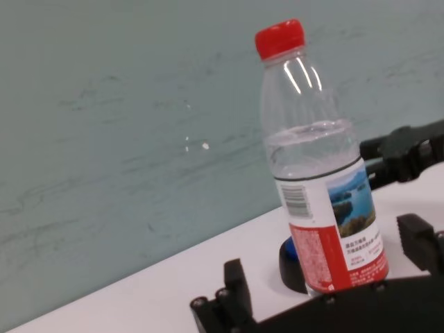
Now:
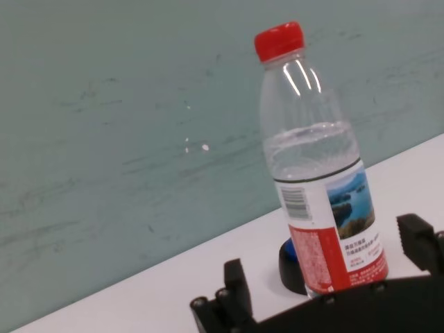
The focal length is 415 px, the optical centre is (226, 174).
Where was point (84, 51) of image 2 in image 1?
[84, 49]
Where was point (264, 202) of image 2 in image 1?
[264, 201]
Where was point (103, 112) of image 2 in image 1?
[103, 111]
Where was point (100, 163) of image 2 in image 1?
[100, 161]
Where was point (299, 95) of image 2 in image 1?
[299, 93]
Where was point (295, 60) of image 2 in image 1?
[296, 58]
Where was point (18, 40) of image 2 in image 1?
[18, 38]
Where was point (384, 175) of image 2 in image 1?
hidden
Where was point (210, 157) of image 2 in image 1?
[211, 156]
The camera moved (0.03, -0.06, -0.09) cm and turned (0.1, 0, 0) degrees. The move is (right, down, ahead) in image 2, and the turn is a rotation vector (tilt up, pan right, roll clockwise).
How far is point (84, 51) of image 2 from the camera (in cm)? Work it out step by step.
Match in image 1: (84, 49)
Lens distortion: small
Corrected for the turn = (84, 49) rotated by (-0.1, 0, 0) degrees = (84, 50)
Parallax in y = 50 - 51 = -1 px, too small to triangulate
Depth by eye ≈ 49.5 cm
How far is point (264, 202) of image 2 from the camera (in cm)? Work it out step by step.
Match in image 1: (264, 201)
Lens distortion: small
Corrected for the turn = (264, 201) rotated by (-0.1, 0, 0) degrees = (264, 202)
Parallax in x = 264 - 264 = 0 px, too small to triangulate
Depth by eye ≈ 61.6 cm
